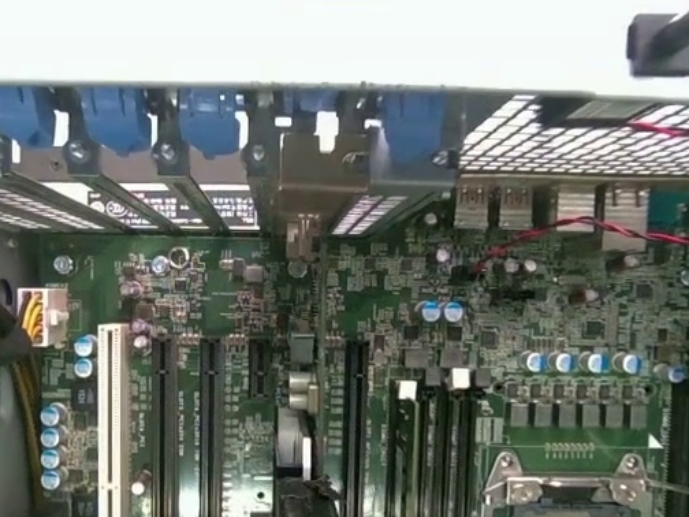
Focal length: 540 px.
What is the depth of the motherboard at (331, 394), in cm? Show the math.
True size ≈ 27.4 cm
Opposite edges: (44, 377), (670, 416)
Size in pixels = √((670 - 44)² + (416 - 377)²) = 627 px
Distance = focal length × true size / size in pixels = 540 × 27.4 / 627 = 23.6 cm
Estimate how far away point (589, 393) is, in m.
0.23
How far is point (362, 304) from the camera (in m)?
0.23
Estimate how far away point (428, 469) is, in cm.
23.4
